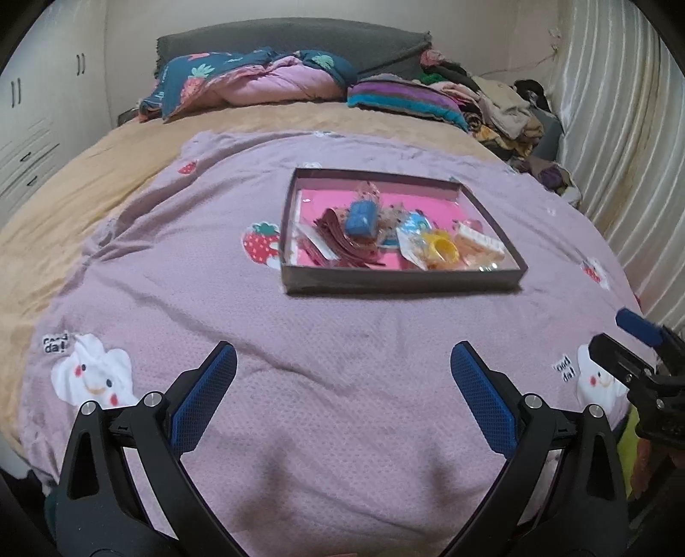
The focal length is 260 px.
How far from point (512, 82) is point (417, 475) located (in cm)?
256.5

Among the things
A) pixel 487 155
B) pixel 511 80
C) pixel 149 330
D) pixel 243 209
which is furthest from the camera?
pixel 511 80

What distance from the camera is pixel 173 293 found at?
23.8cm

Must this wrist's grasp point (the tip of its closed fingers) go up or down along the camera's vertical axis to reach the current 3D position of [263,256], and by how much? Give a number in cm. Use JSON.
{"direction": "up", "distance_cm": 5.4}

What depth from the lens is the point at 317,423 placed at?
0.574 ft

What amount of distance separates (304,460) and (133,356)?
0.593ft

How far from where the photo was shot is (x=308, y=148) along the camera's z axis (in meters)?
0.535

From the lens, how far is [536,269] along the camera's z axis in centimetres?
33.2

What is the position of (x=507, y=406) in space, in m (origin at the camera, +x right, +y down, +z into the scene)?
(0.052, 0.042, 0.064)

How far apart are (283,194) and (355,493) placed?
0.388 metres

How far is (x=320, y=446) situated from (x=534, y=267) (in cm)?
38.6

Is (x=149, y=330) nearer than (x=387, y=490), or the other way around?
(x=387, y=490)

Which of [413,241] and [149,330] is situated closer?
[149,330]

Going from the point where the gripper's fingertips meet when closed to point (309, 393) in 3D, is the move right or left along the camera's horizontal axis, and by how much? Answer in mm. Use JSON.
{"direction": "left", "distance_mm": 25}

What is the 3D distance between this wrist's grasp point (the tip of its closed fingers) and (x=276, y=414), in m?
0.098

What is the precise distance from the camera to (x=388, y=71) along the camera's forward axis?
1.551 metres

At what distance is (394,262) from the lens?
12.22 inches

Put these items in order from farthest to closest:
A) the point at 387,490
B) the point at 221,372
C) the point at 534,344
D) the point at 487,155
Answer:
1. the point at 487,155
2. the point at 534,344
3. the point at 387,490
4. the point at 221,372

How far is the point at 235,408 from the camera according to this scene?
0.172 meters

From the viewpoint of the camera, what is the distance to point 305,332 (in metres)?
0.231

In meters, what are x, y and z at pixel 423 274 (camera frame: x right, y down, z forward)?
(0.082, 0.001, 0.258)

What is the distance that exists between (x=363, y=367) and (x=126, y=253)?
33.6 centimetres

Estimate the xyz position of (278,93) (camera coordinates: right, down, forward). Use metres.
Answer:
(-0.298, -0.841, 1.000)

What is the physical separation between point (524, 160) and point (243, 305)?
6.262 feet

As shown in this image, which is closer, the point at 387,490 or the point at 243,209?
the point at 387,490

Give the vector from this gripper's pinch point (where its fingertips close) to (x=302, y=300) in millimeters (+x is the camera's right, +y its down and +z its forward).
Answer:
(-38, -8, 128)

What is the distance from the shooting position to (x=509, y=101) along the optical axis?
50.21 inches
